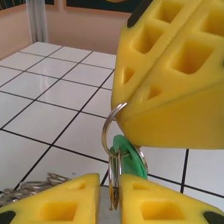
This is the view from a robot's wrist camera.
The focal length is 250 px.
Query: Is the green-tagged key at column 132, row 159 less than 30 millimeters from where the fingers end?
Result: yes
